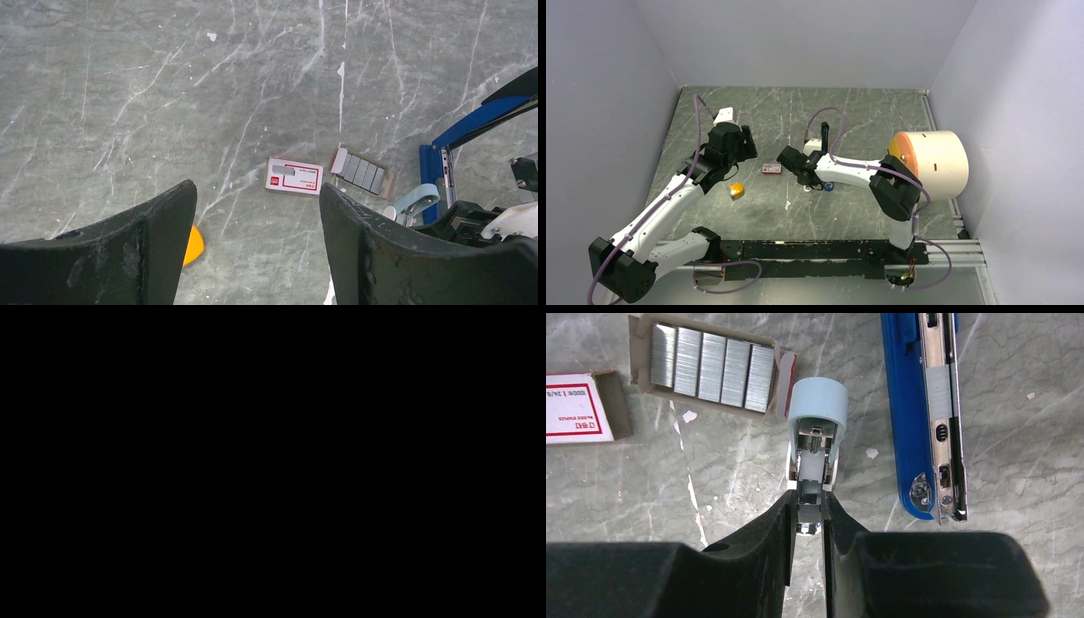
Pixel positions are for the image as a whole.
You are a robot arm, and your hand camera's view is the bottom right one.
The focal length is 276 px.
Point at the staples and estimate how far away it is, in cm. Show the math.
Pixel: (712, 372)
Endpoints: (708, 400), (715, 335)
Size in pixels = sqrt((715 - 708)^2 + (400 - 335)^2) = 65 px
Physical size ≈ 3.4 cm
Depth = focal length * physical size / size in pixels = 276 * 3.4 / 65 = 14.4 cm
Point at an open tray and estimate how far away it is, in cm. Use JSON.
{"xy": [637, 338], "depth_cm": 13.6}
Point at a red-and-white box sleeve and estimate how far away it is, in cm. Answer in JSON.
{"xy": [571, 407], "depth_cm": 14.7}
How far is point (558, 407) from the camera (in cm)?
14.7
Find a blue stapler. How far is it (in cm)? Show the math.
Pixel: (905, 407)
Endpoints: (891, 420), (960, 416)
Size in pixels = sqrt((960 - 891)^2 + (420 - 416)^2) = 69 px
Physical size ≈ 3.8 cm
Depth = focal length * physical size / size in pixels = 276 * 3.8 / 69 = 15.2 cm
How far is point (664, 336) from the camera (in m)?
0.145
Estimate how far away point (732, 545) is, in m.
0.076
